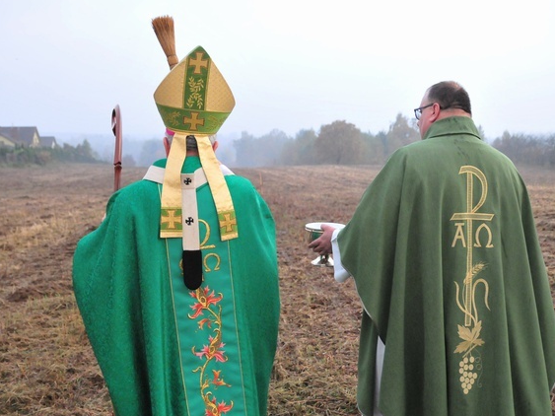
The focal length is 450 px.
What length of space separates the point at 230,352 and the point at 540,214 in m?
11.5

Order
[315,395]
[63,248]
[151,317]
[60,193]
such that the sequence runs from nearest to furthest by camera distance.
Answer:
[151,317] → [315,395] → [63,248] → [60,193]

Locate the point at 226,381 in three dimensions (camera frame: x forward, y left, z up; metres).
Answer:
(2.34, 0.27, -0.90)

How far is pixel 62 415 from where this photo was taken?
3.58 meters

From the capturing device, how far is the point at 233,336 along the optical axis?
2350mm

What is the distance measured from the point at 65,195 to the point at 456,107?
1987 centimetres

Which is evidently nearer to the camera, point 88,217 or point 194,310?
point 194,310

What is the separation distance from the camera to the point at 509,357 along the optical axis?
2.26 metres

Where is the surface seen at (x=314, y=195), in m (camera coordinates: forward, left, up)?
(17.73, -1.47, 0.48)

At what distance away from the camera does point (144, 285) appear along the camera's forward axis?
2.14 meters

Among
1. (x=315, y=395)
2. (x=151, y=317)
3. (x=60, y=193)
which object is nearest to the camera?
(x=151, y=317)

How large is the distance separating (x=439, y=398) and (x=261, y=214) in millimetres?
1289

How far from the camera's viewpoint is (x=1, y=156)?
138 ft

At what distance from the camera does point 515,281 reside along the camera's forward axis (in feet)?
7.67

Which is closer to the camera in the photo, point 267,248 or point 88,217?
point 267,248

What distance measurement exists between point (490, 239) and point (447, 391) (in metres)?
0.80

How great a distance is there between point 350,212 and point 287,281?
21.7ft

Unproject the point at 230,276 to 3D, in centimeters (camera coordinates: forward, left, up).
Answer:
(232, 25, -35)

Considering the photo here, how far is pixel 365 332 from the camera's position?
2588 mm

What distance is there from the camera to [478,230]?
2276 mm

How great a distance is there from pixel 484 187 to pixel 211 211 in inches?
54.5

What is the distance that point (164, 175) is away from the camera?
7.19ft
